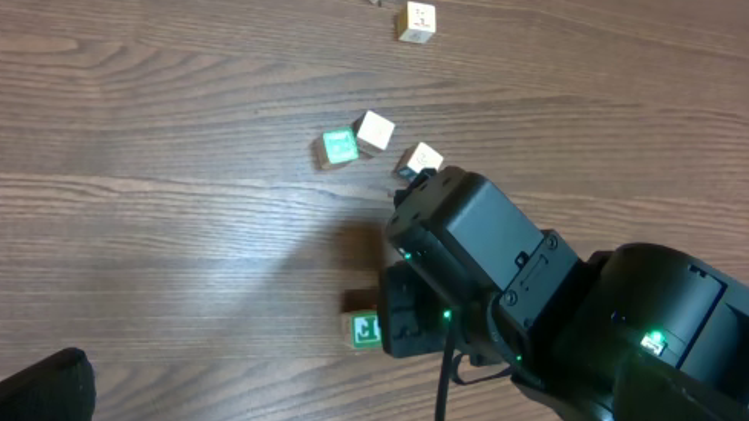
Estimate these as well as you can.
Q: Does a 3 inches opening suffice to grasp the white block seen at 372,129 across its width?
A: Yes.
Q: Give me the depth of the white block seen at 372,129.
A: 18.7 inches.
